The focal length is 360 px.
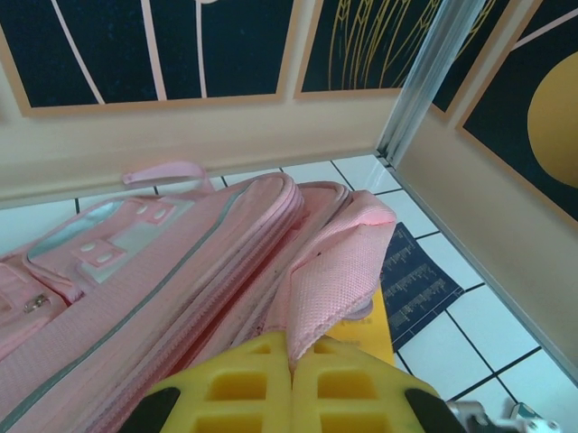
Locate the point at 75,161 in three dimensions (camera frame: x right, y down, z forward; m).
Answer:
(-0.279, -0.075, 0.466)

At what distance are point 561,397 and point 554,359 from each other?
0.159 feet

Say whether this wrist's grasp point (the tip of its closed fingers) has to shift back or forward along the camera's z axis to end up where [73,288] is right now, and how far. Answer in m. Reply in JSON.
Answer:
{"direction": "forward", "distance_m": 0.251}

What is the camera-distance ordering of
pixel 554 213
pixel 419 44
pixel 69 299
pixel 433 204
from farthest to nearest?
pixel 433 204, pixel 419 44, pixel 554 213, pixel 69 299

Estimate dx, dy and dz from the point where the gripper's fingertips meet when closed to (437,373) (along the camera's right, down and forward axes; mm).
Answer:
(169, 142, 307)

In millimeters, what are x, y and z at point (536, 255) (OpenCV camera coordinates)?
(364, 54, 517)

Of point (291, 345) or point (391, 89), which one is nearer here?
point (291, 345)

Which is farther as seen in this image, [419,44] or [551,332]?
[419,44]

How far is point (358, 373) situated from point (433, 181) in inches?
25.57

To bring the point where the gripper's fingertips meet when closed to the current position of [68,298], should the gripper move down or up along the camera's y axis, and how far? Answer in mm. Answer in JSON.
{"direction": "down", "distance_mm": 43}

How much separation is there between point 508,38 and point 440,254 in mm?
325

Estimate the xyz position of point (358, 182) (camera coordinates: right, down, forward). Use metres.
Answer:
(0.120, -0.061, 0.607)

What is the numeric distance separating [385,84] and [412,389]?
0.625 m

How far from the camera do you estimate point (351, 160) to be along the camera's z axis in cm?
64.6

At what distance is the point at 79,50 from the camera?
38.0 centimetres

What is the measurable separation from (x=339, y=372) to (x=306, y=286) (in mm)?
25

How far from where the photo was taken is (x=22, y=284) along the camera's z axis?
348 mm

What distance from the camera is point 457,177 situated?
61.4 cm

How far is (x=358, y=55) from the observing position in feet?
1.785

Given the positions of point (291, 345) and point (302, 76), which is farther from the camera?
point (302, 76)

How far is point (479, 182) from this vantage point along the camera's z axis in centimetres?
58.0

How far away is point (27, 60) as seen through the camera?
14.45 inches

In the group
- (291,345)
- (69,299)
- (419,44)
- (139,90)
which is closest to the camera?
(291,345)

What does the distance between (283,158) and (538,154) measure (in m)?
0.380

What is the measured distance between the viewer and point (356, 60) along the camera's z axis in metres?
0.550

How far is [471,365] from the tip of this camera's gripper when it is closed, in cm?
41.2

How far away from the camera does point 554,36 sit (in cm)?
45.9
